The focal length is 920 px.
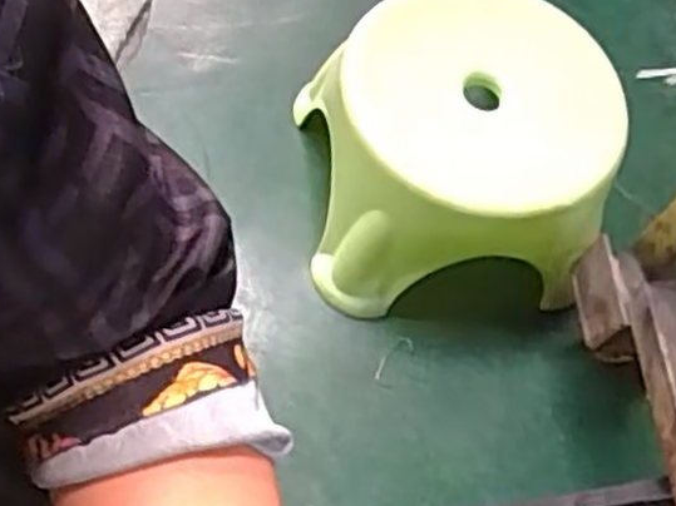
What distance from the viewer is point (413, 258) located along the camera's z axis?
2.287ft

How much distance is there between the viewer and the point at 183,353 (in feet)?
1.012

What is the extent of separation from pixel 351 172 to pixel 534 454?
258 millimetres

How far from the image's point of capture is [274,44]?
0.859 m

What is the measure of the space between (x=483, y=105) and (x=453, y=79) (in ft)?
0.101

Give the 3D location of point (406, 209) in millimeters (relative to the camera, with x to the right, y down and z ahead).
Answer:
(49, -31, 664)

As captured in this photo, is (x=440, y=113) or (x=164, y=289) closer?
(x=164, y=289)

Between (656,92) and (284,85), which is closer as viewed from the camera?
(284,85)

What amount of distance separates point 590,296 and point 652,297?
0.231 feet

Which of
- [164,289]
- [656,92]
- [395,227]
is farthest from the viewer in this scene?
[656,92]

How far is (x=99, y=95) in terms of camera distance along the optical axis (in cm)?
27.5

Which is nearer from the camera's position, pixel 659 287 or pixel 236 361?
pixel 236 361

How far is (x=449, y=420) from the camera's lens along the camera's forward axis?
72.6cm

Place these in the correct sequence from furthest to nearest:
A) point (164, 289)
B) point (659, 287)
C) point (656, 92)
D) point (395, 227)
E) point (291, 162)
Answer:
point (656, 92)
point (291, 162)
point (395, 227)
point (659, 287)
point (164, 289)

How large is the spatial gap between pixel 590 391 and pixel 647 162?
0.249 meters

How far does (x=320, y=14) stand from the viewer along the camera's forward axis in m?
0.873

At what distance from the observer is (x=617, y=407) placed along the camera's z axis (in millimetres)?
755

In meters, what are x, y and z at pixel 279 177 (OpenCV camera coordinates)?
(-0.052, -0.067, 0.812)

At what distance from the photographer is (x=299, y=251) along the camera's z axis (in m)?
0.783

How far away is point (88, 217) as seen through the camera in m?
0.273

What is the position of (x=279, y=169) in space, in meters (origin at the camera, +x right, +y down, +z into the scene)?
(-0.052, -0.074, 0.814)

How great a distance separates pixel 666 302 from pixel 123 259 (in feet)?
1.367

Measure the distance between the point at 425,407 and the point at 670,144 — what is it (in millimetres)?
363
